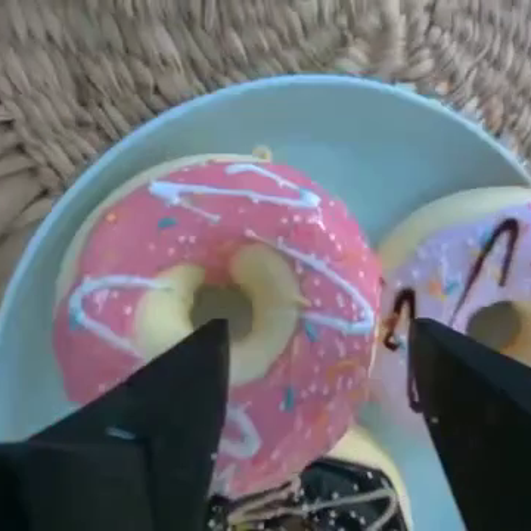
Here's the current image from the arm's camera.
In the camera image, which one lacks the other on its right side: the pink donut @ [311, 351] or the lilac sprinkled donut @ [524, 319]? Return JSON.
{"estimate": "the lilac sprinkled donut"}

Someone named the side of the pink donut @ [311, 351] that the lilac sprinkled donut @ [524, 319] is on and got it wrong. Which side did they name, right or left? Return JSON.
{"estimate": "left"}

